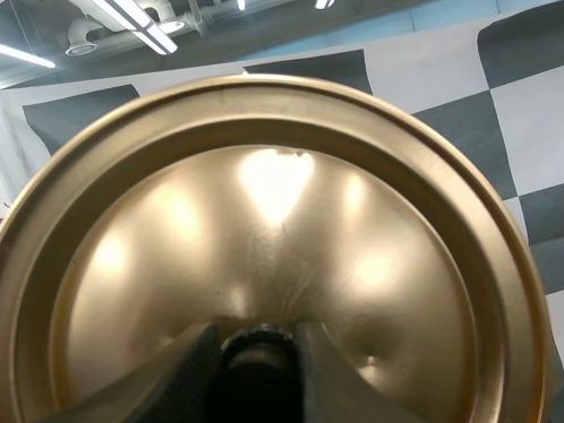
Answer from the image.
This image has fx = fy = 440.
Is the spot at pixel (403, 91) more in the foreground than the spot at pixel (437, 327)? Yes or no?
No
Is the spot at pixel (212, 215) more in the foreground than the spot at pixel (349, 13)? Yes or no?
Yes
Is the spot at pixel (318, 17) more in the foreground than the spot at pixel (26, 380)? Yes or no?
No
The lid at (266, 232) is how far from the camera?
0.150 m.
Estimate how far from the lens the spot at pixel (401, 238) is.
About 0.149 m from the camera.
